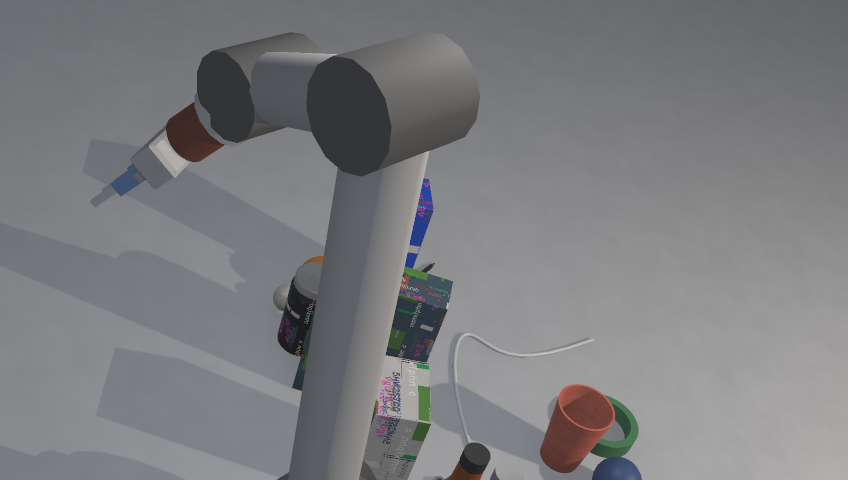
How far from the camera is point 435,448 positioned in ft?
4.68

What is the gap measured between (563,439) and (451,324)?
29.1 cm

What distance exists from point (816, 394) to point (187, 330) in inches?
40.01

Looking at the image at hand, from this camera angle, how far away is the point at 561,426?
1.40 meters

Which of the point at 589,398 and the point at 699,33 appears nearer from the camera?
the point at 589,398

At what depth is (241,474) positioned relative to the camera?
1312 millimetres

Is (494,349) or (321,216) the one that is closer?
(494,349)

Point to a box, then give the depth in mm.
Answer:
(399, 418), 1228 mm

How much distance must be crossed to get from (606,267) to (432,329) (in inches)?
23.43

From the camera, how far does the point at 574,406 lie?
146.0 centimetres

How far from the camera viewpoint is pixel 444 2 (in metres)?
2.45

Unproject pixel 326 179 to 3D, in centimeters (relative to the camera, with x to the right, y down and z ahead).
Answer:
(-16.7, -10.4, 181.5)

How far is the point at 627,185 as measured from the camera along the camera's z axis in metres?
2.06

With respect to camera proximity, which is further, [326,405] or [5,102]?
[5,102]

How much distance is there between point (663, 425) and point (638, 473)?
0.19m

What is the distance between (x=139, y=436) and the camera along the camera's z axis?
51.69 inches

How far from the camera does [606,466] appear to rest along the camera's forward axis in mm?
1410

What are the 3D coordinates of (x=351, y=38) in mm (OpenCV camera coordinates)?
(-151, -420, 2205)
